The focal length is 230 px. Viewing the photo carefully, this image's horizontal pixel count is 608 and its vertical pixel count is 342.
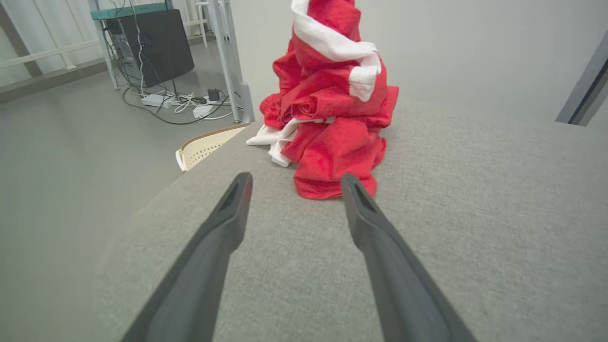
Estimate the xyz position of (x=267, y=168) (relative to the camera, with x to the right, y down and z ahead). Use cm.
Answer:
(-4.2, 0.5, 27.2)

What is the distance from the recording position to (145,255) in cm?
19.8

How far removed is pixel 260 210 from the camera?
0.222m

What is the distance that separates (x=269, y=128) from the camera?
0.307 metres

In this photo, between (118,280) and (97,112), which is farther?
(97,112)

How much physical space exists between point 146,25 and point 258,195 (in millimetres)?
1732

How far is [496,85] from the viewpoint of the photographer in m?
0.580

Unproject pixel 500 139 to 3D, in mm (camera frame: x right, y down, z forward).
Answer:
(250, -32, 288)

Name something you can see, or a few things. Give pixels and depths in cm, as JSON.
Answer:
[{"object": "garment", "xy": [333, 109], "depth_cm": 20.4}]

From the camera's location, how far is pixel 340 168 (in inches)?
8.38

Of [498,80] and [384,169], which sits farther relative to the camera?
[498,80]

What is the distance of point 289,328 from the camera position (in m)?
0.146

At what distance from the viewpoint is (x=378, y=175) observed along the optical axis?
0.245 metres

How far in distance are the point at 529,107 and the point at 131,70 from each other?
2020mm

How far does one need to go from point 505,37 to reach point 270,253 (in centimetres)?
70.5

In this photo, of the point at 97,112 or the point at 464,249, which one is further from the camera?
the point at 97,112

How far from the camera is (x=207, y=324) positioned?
61 mm

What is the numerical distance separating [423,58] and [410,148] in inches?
18.63
